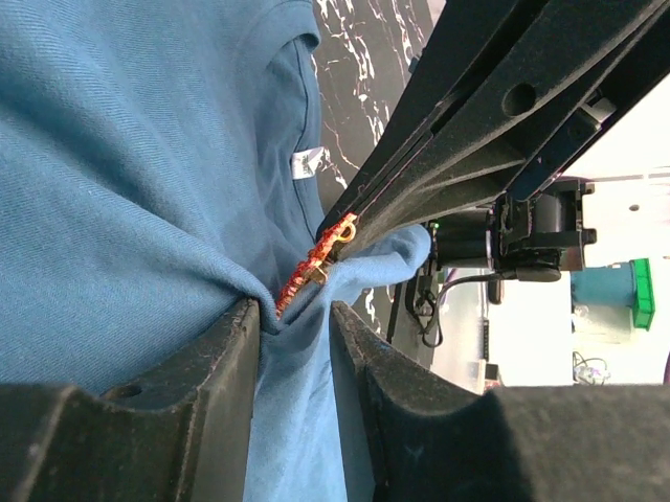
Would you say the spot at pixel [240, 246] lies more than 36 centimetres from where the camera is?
Nope
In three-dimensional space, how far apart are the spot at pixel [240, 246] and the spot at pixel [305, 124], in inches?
~3.8 inches
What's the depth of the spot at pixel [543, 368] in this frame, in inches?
~90.9 inches
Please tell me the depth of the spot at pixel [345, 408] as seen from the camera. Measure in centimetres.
~9.6 centimetres
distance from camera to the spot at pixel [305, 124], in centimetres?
~23.1 centimetres
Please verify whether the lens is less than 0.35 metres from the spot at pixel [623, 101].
Yep
